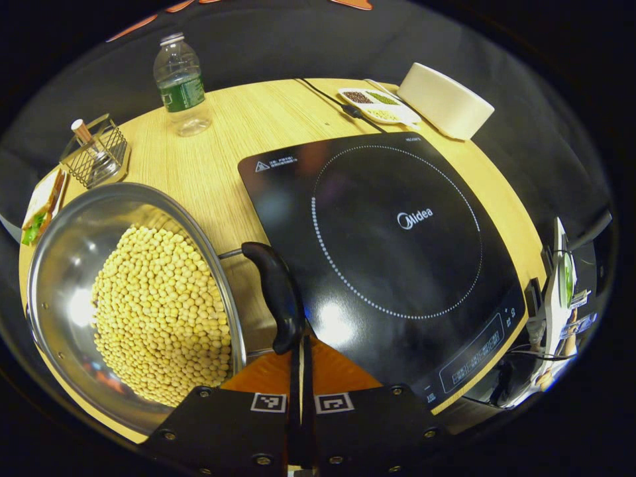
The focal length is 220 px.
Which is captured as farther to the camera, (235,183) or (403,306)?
(235,183)

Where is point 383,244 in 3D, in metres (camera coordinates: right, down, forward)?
(0.052, 0.005, 0.160)

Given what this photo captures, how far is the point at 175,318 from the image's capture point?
0.140m

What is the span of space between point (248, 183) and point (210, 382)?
0.644ft

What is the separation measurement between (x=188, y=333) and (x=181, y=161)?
0.235 m

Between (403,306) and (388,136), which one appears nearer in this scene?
(403,306)

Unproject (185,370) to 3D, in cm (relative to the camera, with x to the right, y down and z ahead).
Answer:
(-10.9, 12.9, 12.0)

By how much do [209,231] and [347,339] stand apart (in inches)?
6.40

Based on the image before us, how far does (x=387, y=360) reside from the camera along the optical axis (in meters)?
0.122

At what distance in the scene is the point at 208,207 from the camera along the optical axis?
0.197 metres

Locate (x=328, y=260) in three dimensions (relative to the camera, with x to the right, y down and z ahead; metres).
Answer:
(0.008, 0.017, 0.147)

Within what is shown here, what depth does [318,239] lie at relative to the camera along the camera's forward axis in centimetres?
15.2

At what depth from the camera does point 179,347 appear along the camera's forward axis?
12.9 cm

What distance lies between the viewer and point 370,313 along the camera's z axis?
0.135 m

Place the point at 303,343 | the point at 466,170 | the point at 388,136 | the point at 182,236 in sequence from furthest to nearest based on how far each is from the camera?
the point at 466,170 → the point at 388,136 → the point at 182,236 → the point at 303,343

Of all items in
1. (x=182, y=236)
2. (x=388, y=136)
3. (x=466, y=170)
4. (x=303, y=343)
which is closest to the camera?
(x=303, y=343)

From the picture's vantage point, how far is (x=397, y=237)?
0.539 feet

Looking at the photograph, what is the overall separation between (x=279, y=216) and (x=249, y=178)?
50 mm

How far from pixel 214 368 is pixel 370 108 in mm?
496

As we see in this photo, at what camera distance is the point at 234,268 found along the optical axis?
0.175m

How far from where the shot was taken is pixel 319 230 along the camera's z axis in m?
0.155

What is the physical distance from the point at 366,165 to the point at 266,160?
0.313 ft
